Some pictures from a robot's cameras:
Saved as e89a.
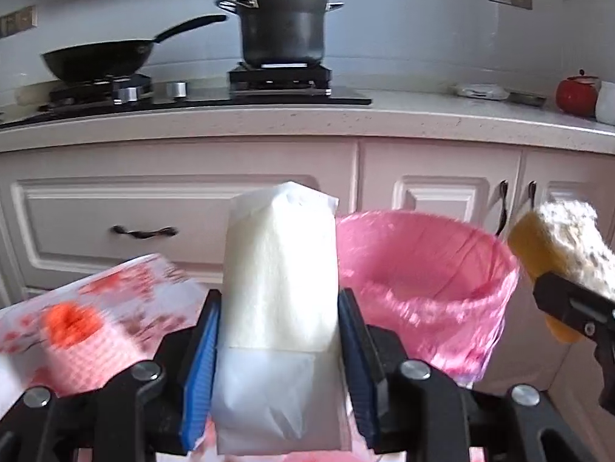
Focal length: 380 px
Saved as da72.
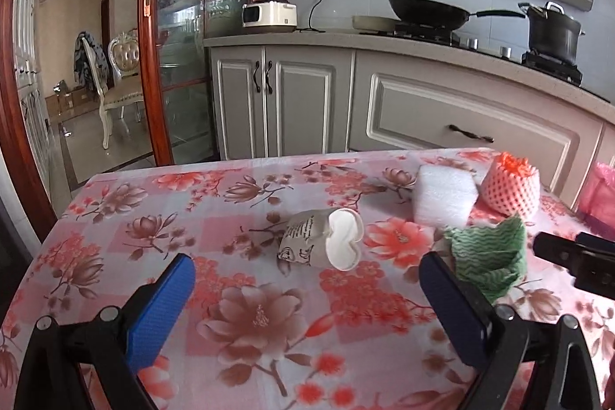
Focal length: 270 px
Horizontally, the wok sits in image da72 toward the right.
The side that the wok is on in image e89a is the left.
